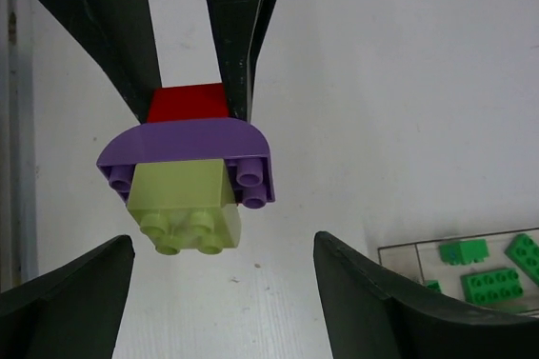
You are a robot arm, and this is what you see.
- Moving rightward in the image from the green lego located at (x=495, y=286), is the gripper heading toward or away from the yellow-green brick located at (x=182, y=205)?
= away from
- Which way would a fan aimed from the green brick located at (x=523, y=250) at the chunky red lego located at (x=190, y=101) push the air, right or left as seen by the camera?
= left
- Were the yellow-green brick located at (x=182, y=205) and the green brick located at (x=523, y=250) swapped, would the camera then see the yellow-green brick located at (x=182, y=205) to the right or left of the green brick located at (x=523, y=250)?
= right
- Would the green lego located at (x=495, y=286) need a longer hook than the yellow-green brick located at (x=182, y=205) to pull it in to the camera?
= yes
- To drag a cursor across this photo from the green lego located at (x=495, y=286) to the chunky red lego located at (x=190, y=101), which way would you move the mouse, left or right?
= left
